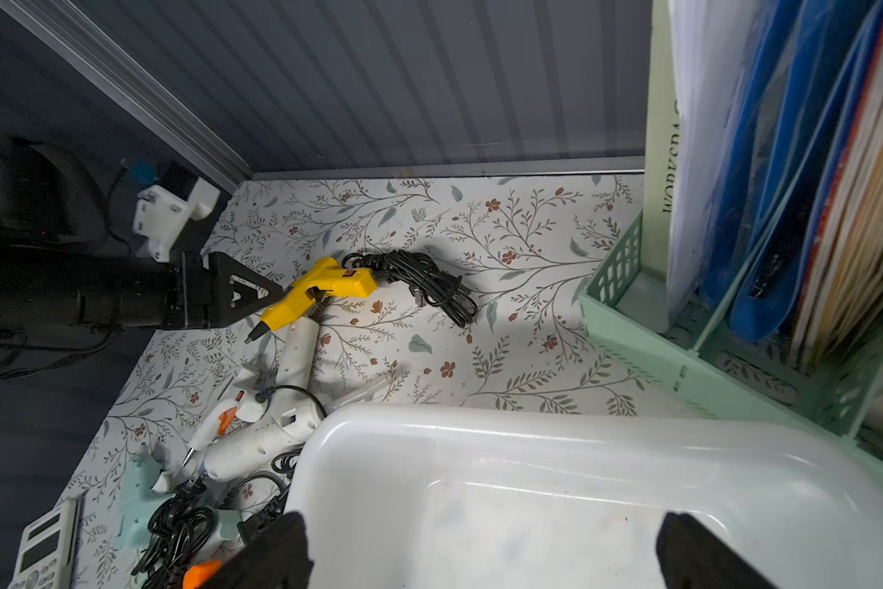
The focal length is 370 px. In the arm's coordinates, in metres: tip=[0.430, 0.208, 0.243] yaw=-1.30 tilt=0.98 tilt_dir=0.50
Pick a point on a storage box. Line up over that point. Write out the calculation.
Storage box: pixel (492, 422)
Spot straight below the gripper: (582, 532)
Error right in the image: about -0.035 m
Error up in the image: about 0.054 m
Image right, in the arm's axes = (cos(yaw), sin(yaw)) = (cos(-1.30), sin(-1.30)) = (0.267, -0.964)
Image up, in the arm's axes = (-sin(yaw), cos(yaw)) = (0.964, 0.267)
Move = error right * image right + error up * image up = -0.035 * (0.267, -0.964) + 0.054 * (0.964, 0.267) = (0.043, 0.048) m
Target = tip + move = (0.430, 0.208) + (0.043, 0.048) = (0.473, 0.256) m
Length of the move = sqrt(0.043^2 + 0.048^2) = 0.064 m
Lined up to begin with (within 0.02 m)? 0.064 >= 0.02, so no
